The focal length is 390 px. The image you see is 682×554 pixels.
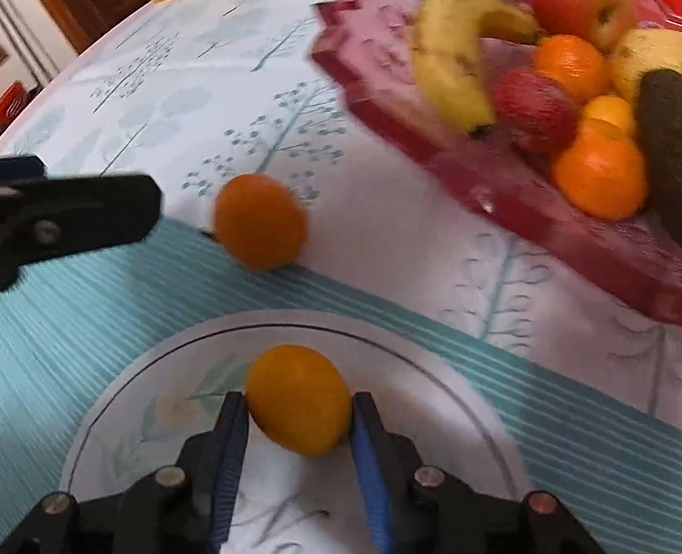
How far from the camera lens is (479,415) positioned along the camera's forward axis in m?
0.124

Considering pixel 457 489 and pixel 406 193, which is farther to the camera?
pixel 406 193

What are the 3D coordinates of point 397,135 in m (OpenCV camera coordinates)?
(0.016, -0.038, 0.097)

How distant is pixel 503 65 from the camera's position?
0.192 m

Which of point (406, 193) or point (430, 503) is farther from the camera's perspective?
point (406, 193)

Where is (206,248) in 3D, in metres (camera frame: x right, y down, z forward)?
(-0.064, -0.014, 0.178)

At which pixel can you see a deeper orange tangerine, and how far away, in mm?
(260,221), 137 mm

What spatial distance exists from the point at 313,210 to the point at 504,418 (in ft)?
0.395

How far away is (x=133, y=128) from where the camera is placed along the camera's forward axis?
24.9 cm

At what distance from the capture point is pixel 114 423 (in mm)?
142

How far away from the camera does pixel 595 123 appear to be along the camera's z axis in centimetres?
13.0

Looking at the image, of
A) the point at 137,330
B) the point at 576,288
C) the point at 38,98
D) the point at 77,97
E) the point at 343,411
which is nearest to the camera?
the point at 343,411

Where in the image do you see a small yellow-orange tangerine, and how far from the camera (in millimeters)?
(300, 408), 108 millimeters

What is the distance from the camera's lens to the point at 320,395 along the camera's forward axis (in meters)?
0.111

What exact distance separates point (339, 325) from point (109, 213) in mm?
94

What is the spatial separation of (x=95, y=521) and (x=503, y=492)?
12.2 centimetres

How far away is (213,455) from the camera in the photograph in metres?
0.080

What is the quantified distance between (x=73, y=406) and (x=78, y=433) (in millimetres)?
15

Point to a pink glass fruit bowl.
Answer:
[486,196]

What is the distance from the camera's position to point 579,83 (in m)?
0.150
